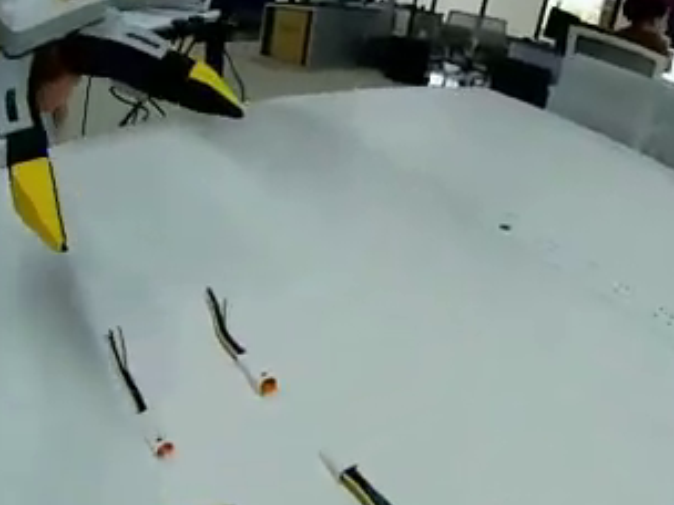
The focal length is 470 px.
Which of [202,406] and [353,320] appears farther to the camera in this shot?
[353,320]

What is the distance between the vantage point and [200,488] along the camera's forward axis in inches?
7.38

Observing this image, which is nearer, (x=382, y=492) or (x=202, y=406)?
(x=382, y=492)

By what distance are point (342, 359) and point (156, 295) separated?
139mm

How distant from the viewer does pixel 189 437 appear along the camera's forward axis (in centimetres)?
21.1

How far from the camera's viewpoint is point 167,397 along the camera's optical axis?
0.232 metres

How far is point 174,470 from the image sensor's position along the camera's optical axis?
0.637 feet

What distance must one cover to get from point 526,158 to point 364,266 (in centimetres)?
38.9

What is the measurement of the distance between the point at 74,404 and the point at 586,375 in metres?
0.307

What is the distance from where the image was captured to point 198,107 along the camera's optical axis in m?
0.285

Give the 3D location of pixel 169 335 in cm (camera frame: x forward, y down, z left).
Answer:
(27.2, 4.7, 10.4)

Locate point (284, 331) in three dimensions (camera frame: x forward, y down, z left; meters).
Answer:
(0.281, 0.047, 0.032)

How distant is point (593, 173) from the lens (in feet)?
1.984

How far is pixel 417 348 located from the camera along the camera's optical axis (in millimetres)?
273

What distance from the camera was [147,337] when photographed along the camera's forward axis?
26.9 centimetres

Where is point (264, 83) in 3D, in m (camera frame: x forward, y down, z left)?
(4.057, -1.537, 0.707)

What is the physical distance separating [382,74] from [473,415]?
5.105 m

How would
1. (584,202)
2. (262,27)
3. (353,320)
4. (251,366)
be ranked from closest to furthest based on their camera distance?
(251,366), (353,320), (584,202), (262,27)

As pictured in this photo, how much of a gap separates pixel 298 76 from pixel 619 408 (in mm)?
4608

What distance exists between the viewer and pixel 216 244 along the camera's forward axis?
362 millimetres

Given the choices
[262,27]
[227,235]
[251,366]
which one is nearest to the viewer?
[251,366]

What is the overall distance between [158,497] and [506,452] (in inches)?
6.77
